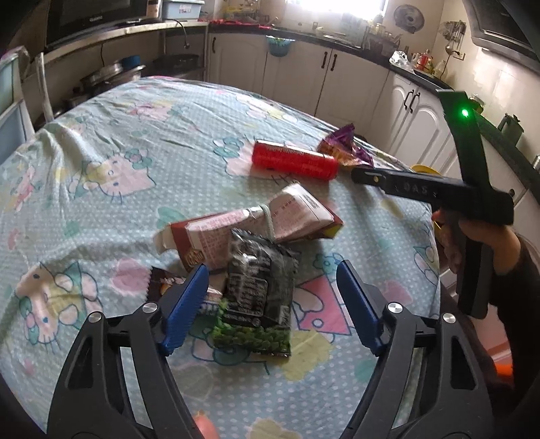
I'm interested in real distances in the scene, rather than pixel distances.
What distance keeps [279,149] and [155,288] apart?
6.66 inches

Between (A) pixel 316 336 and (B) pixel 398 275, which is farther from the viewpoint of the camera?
(B) pixel 398 275

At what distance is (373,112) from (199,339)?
1.605 meters

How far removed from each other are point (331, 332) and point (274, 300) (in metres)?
0.054

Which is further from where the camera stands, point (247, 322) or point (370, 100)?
point (370, 100)

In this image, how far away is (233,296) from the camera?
0.339 ft

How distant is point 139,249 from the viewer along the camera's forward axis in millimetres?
138

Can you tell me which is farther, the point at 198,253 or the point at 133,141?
the point at 133,141

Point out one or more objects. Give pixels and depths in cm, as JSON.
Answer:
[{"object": "desk", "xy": [100, 141], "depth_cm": 21.9}, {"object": "black-green packet", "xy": [257, 297], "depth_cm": 10.7}]

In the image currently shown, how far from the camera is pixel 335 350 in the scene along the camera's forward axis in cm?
11.5

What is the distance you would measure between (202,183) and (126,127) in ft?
0.630

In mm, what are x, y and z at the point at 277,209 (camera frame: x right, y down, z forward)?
(6, -4, 151)

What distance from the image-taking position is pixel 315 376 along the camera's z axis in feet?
0.335

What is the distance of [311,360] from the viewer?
0.110 m

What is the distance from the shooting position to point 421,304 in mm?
138

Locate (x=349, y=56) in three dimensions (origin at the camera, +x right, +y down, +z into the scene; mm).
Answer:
(510, -1019, 976)

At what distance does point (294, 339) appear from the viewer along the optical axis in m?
0.118

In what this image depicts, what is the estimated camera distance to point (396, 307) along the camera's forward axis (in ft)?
0.221
